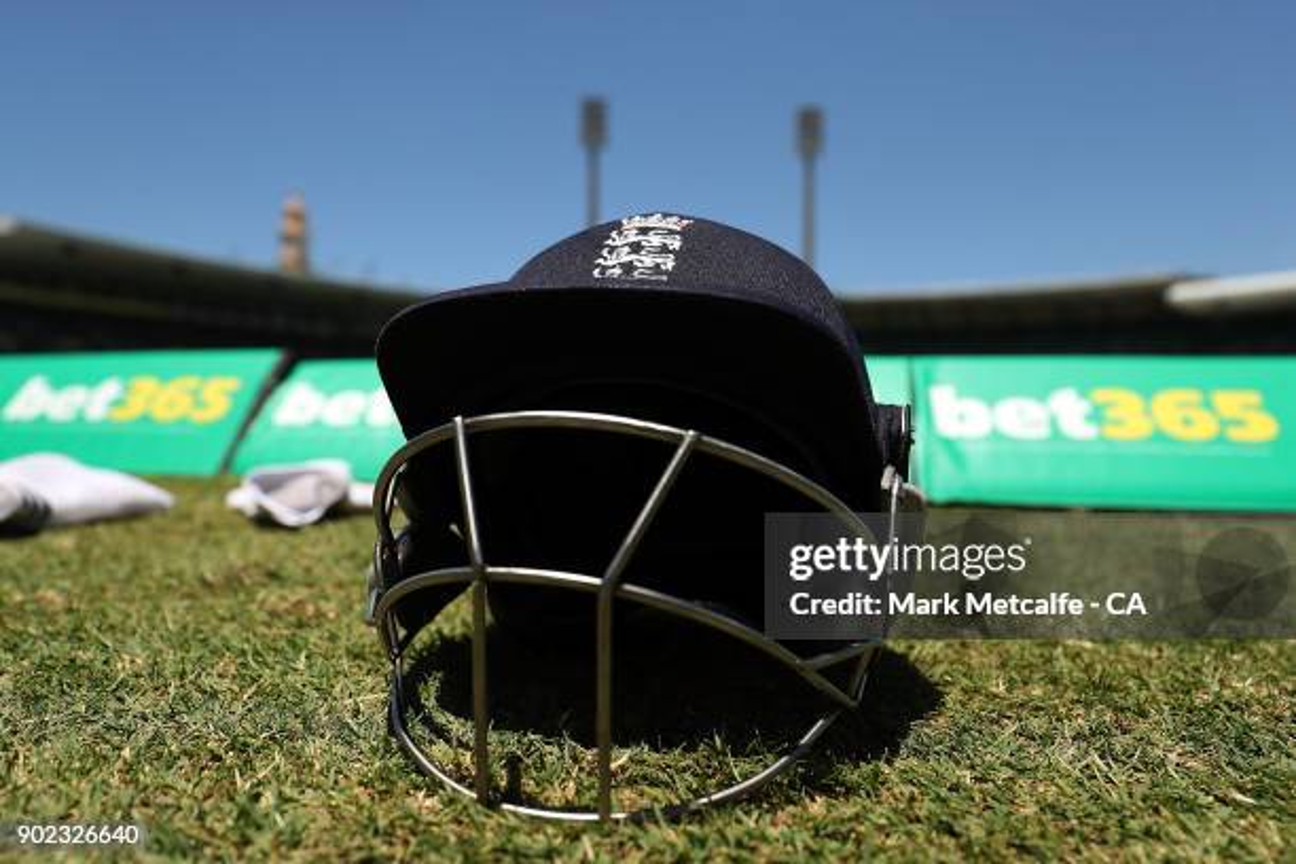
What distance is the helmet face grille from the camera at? That's 70.4 centimeters.
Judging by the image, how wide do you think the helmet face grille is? 20.0 centimeters wide.
